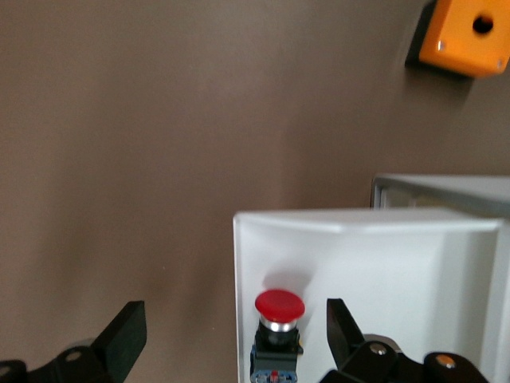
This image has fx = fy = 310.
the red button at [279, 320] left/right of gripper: right
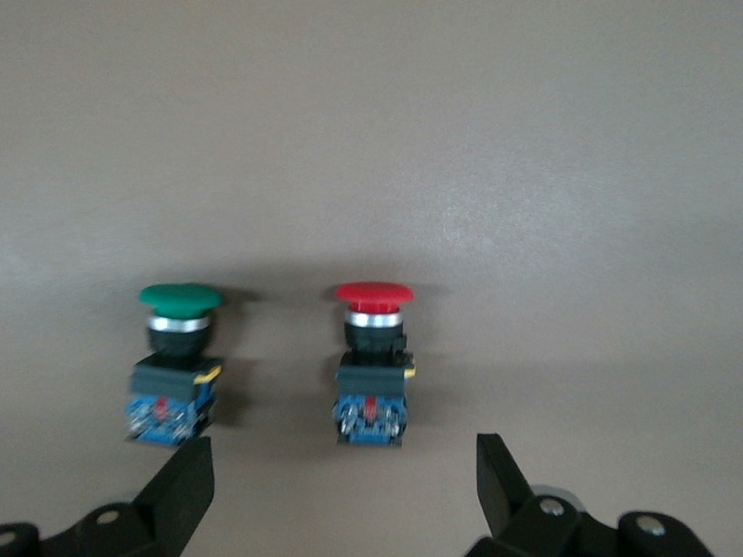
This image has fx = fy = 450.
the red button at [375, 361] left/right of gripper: right
